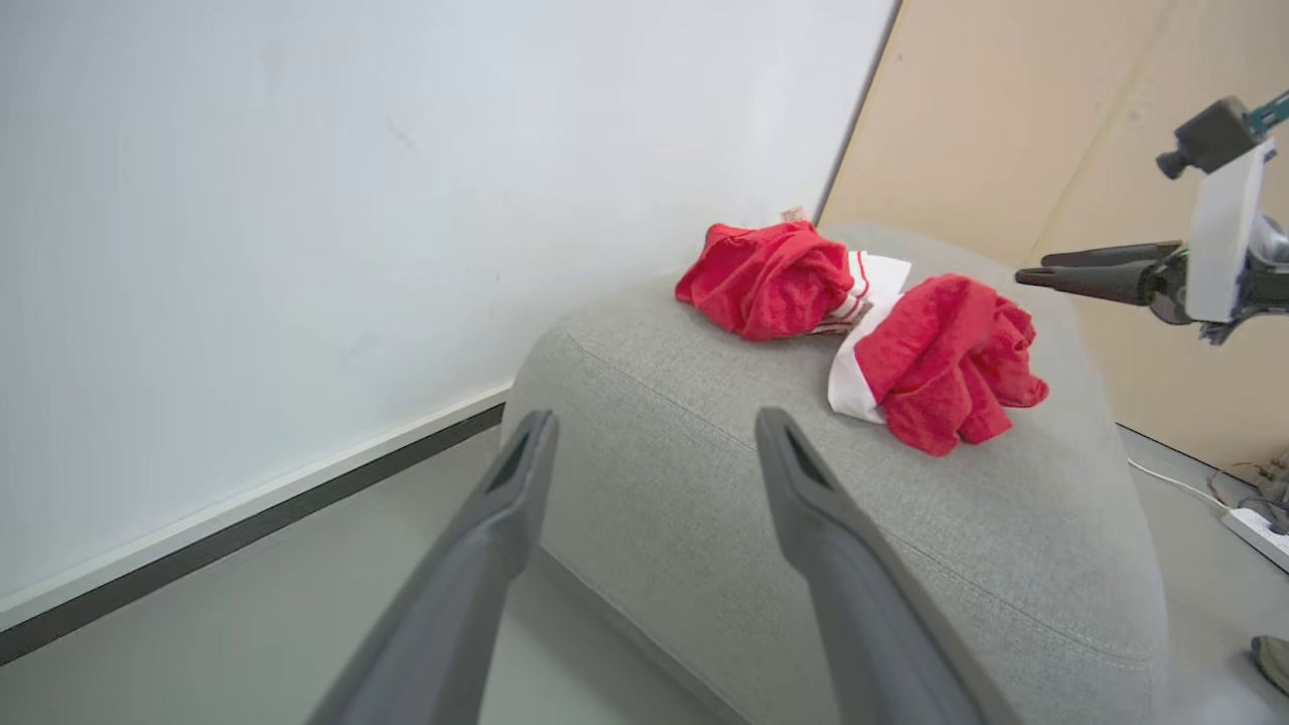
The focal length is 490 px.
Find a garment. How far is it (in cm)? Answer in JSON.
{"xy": [933, 355], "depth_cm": 35.3}
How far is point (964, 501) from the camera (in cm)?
33.4
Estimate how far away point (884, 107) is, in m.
1.349
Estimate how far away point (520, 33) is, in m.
0.523
